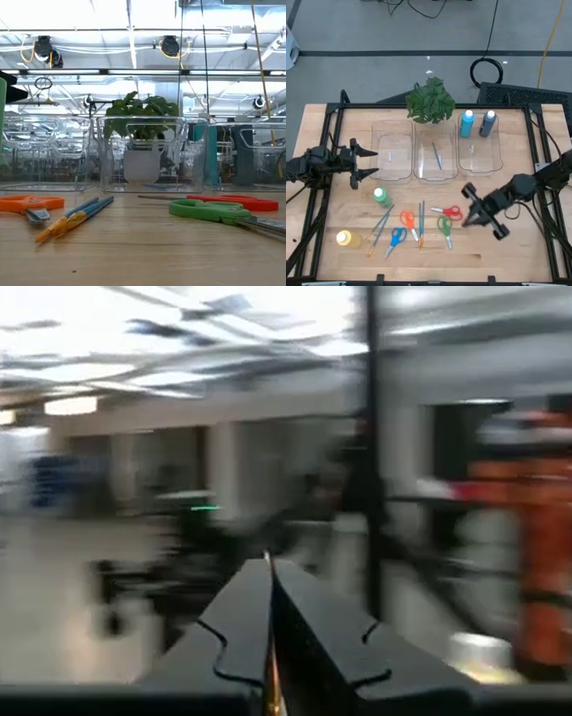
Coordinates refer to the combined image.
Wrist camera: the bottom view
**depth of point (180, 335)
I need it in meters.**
About 4.613 m.

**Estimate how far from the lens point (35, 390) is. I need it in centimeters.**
About 482.3 cm.

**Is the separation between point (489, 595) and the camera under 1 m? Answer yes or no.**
No.

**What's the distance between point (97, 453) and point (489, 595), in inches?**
About 157.1 in.

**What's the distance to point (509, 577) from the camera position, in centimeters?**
About 248.7 cm.

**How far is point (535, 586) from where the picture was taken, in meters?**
About 2.255 m.

